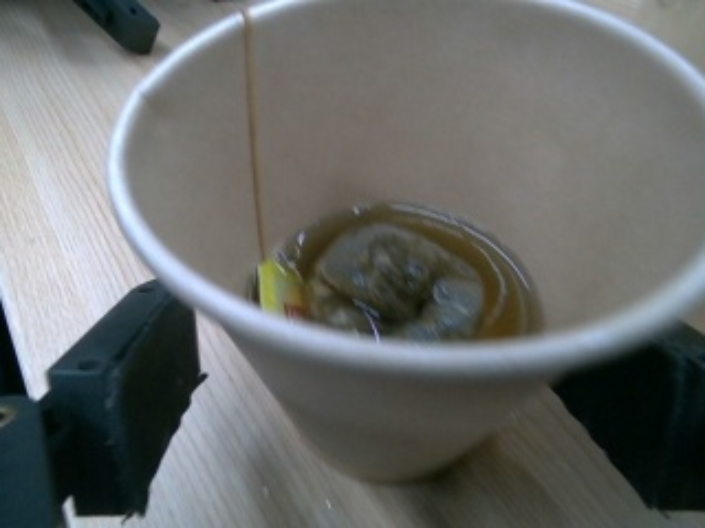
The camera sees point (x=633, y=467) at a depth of 3 in.
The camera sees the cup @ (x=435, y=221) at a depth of 4 in.
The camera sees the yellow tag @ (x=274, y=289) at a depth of 4 in.
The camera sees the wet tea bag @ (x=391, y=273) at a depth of 4 in.
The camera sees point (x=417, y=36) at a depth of 3 in.
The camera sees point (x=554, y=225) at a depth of 4 in.
